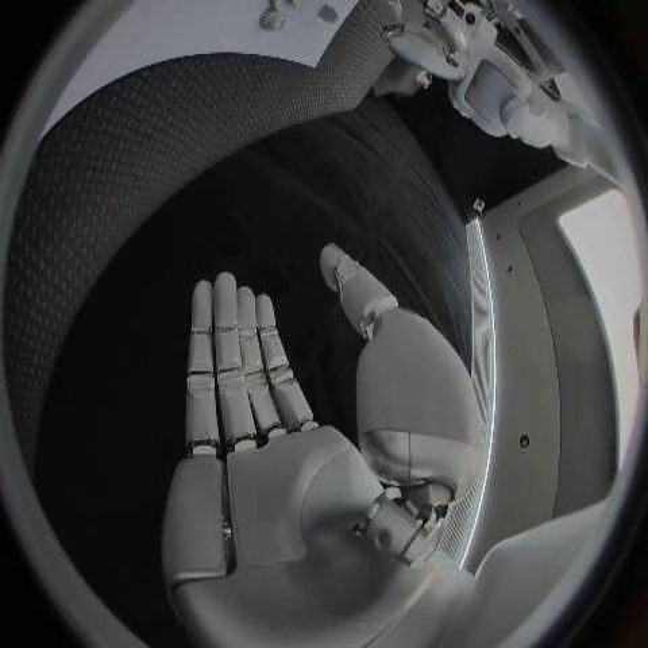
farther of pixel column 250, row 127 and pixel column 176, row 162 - Pixel column 250, row 127
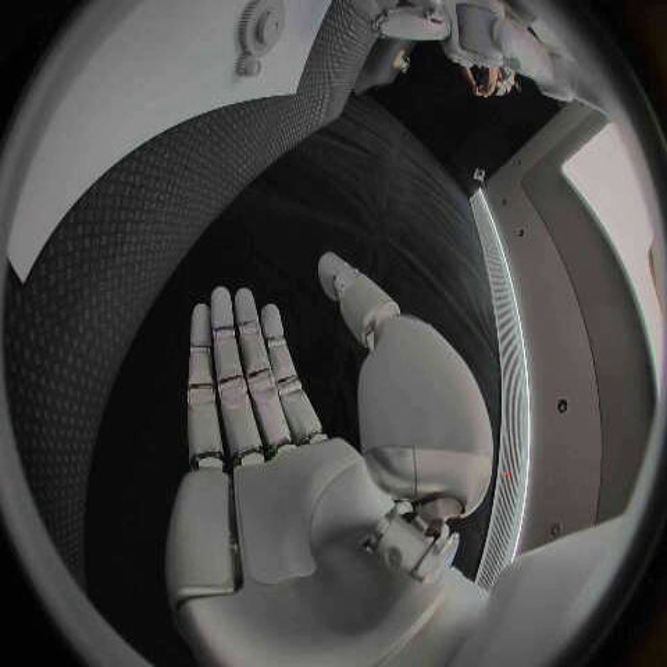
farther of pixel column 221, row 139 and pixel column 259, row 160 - Pixel column 259, row 160
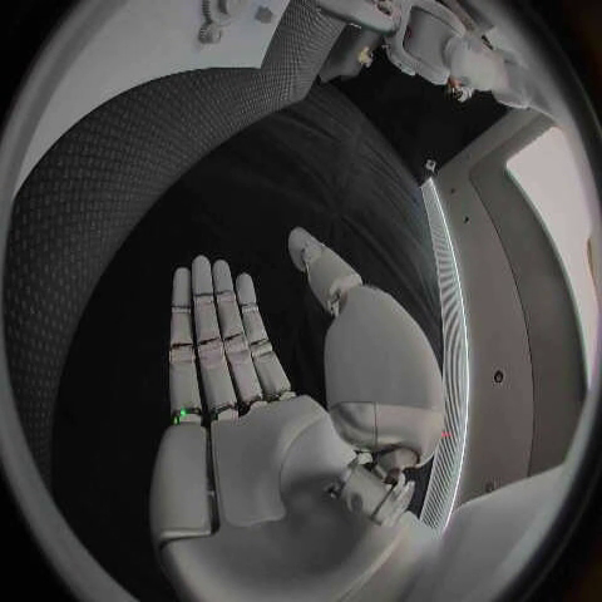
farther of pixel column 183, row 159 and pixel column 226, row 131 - Pixel column 226, row 131
